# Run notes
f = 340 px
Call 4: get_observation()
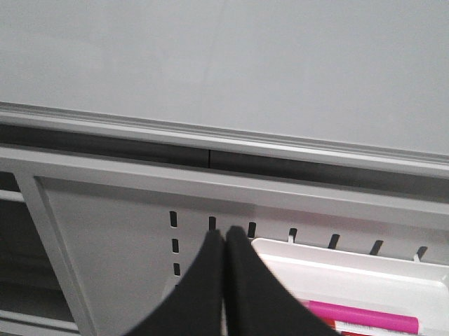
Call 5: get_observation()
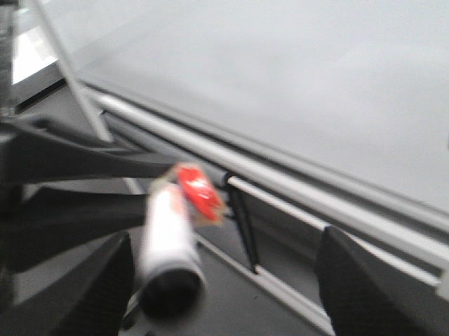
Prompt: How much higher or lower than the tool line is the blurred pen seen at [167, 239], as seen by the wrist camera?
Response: 1.8 centimeters up

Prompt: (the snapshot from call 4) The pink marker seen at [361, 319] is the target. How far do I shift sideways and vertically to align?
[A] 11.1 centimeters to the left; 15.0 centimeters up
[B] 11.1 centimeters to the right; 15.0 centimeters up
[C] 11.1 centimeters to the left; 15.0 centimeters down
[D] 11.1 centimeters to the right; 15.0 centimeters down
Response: D

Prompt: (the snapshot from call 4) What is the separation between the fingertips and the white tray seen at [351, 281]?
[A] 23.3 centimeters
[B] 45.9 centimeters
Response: A

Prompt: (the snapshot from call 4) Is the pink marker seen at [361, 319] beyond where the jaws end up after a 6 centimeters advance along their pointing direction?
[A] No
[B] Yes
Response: B

